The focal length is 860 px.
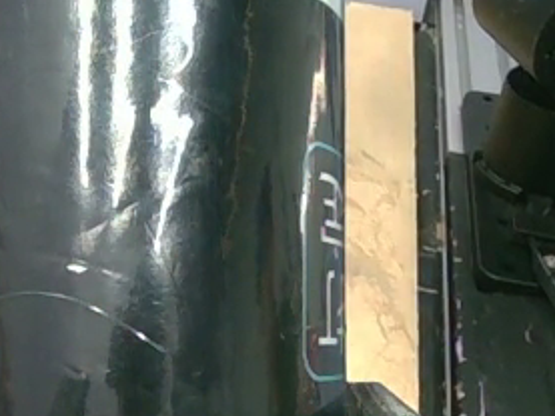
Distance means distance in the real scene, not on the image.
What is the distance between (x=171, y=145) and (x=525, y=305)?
35.8 cm

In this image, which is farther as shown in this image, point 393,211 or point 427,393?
point 393,211

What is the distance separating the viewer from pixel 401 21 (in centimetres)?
71.1

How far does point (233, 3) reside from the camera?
0.362 feet

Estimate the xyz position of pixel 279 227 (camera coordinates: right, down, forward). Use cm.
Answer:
(0.0, 0.3, 11.1)

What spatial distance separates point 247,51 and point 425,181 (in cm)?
42.0

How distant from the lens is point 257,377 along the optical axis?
0.347 ft

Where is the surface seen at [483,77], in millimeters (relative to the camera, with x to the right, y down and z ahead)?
(146, -93, 637)

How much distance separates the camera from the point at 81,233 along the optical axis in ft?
0.331

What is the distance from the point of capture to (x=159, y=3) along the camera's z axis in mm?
106

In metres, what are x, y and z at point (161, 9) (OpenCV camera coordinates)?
(-0.015, -0.024, 0.106)

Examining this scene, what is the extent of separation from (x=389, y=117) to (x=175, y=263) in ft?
1.606

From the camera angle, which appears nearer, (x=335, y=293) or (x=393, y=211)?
(x=335, y=293)

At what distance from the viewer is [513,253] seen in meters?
0.454

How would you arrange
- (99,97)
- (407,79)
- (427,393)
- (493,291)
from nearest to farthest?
(99,97) < (427,393) < (493,291) < (407,79)

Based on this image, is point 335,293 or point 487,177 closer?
point 335,293

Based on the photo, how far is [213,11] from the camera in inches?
4.28

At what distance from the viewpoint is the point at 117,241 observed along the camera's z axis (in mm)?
101

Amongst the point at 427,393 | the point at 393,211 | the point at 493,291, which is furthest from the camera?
the point at 393,211

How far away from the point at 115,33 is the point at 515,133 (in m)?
0.398

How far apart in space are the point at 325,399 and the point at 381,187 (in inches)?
15.72

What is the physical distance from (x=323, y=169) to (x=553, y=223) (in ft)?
1.254

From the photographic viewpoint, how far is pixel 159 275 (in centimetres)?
10.1
